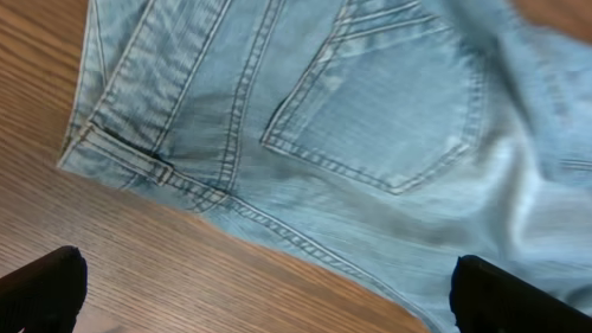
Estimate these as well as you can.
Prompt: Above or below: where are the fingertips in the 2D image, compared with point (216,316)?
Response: Above.

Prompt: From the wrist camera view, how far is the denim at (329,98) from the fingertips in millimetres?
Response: 190 mm.

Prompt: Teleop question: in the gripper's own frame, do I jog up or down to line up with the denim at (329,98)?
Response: Down.

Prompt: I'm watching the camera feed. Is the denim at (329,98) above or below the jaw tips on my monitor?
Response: Above.

